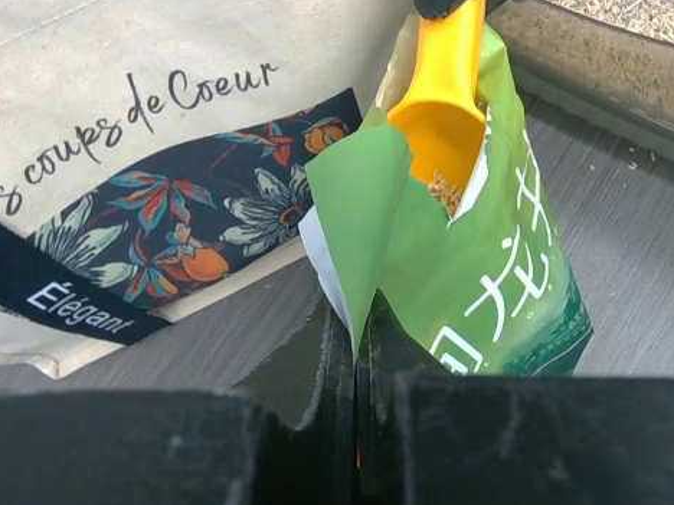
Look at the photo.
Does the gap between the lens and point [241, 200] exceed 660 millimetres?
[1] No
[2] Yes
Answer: [1] No
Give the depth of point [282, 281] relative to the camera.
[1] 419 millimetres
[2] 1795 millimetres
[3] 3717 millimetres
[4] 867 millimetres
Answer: [1] 419 millimetres
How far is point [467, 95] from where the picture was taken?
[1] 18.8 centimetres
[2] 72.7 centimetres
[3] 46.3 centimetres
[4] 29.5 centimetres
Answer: [1] 18.8 centimetres
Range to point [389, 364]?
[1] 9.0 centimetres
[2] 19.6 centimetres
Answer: [1] 9.0 centimetres
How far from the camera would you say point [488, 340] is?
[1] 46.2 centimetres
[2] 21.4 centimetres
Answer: [2] 21.4 centimetres
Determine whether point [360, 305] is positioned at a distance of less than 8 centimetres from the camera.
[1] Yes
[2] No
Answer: [2] No
